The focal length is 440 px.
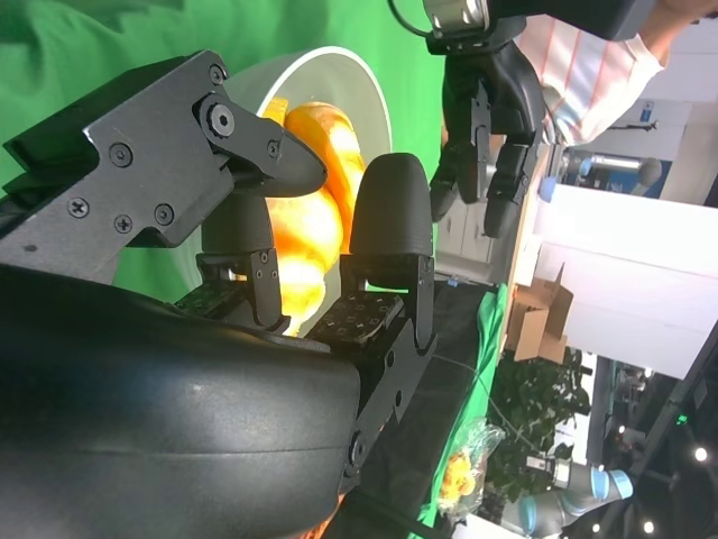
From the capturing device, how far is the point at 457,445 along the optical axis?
1.087m

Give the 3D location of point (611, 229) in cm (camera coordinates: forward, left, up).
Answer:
(230.6, -131.8, 20.7)

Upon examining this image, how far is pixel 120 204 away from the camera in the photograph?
62 mm

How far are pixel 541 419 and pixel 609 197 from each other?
2.618m

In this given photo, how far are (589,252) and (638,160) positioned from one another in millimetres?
698

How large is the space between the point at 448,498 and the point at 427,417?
18.8 cm

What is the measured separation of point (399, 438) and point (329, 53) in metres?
0.936

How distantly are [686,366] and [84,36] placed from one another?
10.507 ft

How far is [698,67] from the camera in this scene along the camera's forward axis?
3.507m

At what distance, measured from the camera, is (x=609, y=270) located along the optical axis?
241.9 cm

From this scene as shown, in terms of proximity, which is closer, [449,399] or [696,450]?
[449,399]

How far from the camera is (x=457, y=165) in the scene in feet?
1.148

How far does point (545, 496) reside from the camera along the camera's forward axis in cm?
142.8

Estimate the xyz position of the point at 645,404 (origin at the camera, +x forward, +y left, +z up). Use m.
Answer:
(4.558, -2.971, -1.442)

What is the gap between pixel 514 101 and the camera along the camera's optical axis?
33.7 cm

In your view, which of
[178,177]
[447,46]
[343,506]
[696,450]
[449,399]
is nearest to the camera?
[178,177]

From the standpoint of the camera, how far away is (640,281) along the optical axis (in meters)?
2.382

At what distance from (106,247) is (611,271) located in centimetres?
275.0

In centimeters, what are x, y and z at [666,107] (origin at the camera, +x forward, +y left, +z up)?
(374.7, -262.9, 140.1)

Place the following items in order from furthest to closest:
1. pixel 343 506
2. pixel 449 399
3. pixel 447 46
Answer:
pixel 449 399, pixel 343 506, pixel 447 46

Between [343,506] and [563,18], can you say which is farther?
[343,506]

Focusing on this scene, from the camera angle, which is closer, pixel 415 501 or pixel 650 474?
pixel 415 501

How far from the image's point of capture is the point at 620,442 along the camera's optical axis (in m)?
4.794
